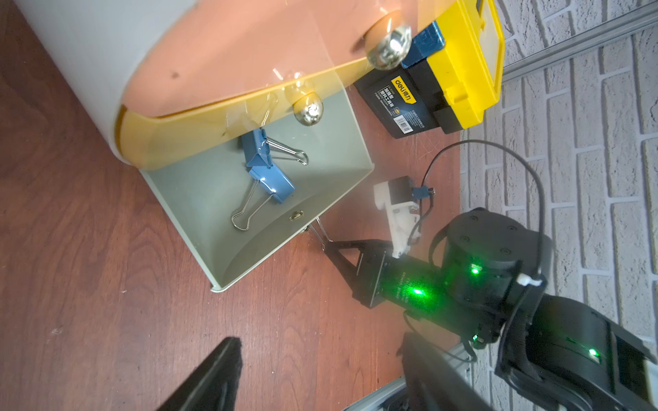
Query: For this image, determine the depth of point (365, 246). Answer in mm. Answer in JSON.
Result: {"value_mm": 307}
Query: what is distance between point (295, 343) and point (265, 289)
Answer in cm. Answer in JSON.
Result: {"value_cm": 8.9}
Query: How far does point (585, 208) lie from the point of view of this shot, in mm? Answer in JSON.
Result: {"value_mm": 531}
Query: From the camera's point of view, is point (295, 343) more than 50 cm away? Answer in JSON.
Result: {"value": false}
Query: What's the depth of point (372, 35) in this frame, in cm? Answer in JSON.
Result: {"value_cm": 10.9}
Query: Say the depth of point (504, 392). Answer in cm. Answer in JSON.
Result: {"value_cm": 59.8}
